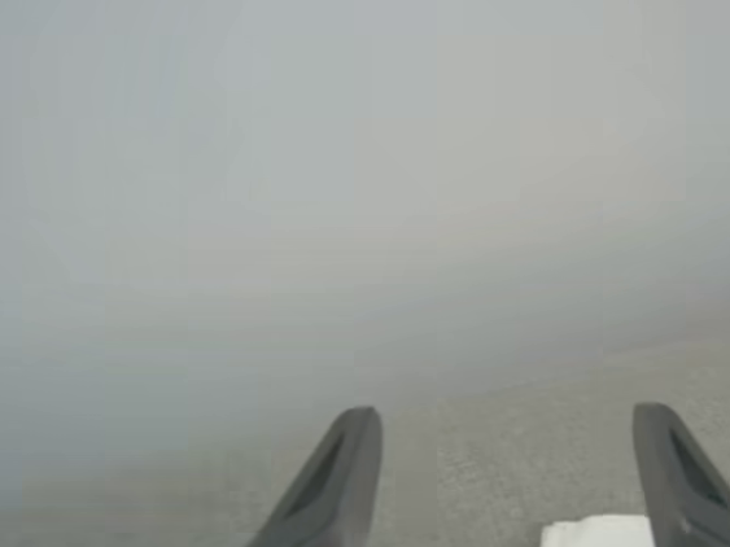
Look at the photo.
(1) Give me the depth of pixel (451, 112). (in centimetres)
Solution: It's about 34.9 cm away.
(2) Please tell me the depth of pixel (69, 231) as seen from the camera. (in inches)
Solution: That's 14.8 in.
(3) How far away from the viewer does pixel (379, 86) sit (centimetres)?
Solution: 33.5 cm from the camera.
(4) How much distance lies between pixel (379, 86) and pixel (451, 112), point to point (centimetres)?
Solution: I get 4.2 cm.
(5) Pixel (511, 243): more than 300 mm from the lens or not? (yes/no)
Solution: Yes.
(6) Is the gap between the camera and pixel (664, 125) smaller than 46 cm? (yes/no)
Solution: Yes.
